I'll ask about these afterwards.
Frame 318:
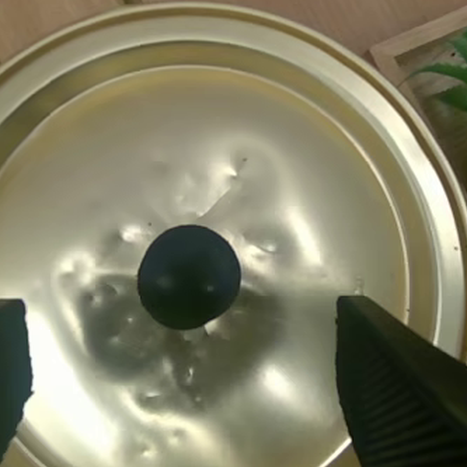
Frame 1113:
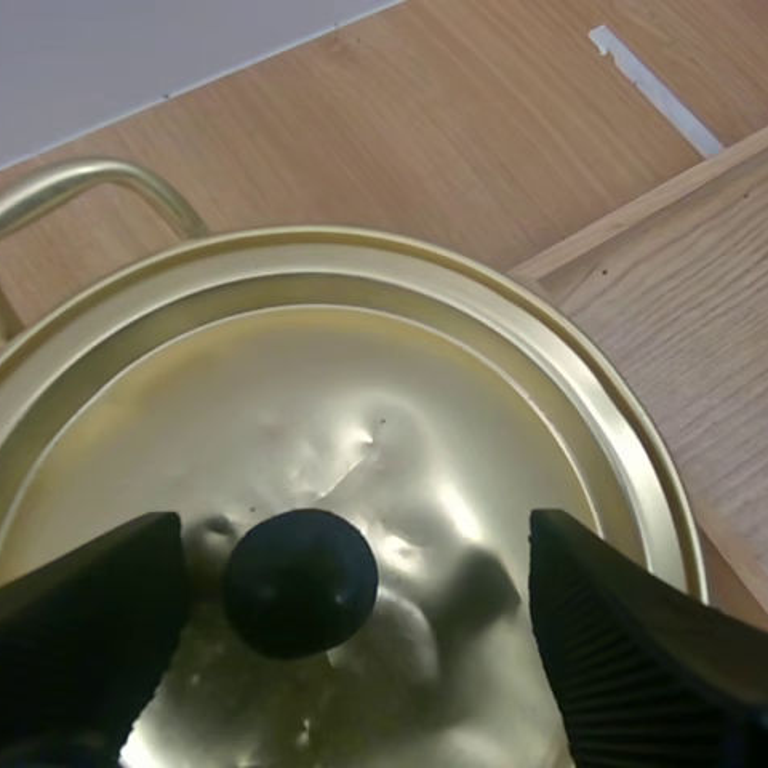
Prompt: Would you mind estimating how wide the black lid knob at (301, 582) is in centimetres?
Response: Best guess: 3.0 cm.

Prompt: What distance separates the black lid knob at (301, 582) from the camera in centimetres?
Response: 11.9 cm, roughly.

